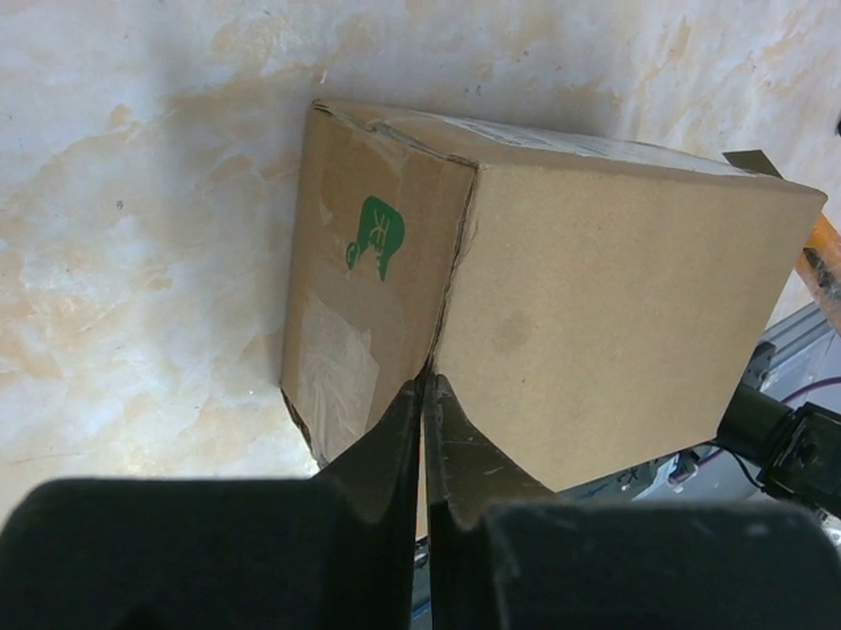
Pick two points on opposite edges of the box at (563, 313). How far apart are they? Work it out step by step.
Actual size: about 19.4 cm
Endpoints: (292, 276), (756, 340)
Apparent size = sqrt((756 - 292)^2 + (340 - 276)^2) = 468 px
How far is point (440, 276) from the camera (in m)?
0.138
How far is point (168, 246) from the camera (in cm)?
18.6
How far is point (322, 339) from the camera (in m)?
0.197
